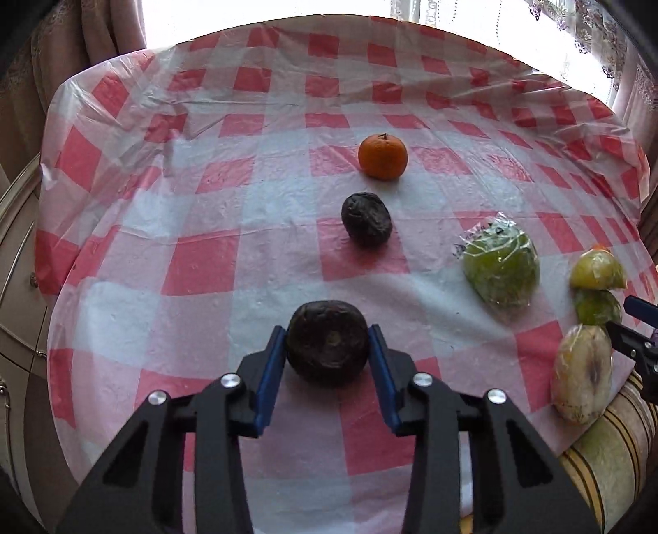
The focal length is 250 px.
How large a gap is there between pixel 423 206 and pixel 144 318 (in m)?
0.22

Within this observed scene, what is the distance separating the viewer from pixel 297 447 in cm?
10.1

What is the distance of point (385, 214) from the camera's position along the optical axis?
6.45 inches

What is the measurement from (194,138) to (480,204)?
1.104 feet

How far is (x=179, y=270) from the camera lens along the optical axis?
161 millimetres

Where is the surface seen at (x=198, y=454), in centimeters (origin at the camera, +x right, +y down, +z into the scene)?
(-3.1, 4.4, 4.3)

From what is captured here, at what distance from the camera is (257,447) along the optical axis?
10.0 cm

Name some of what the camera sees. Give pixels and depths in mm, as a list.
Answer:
- checkered tablecloth [205,263]: 165 mm
- small tangerine [382,156]: 191 mm

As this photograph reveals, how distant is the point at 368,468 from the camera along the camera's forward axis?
0.306 ft

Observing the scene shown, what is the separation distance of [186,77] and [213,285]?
1.219 feet

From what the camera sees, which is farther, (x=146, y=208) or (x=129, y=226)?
(x=146, y=208)

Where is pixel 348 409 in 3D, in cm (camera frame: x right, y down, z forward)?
(1.1, 6.8, 11.2)

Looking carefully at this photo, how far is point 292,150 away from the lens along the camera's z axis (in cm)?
24.8

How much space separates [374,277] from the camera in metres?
0.15

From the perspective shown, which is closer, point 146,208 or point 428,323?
point 428,323

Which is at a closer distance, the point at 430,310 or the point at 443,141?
the point at 430,310

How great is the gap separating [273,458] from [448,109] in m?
0.52

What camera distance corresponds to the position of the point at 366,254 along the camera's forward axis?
16.4 cm
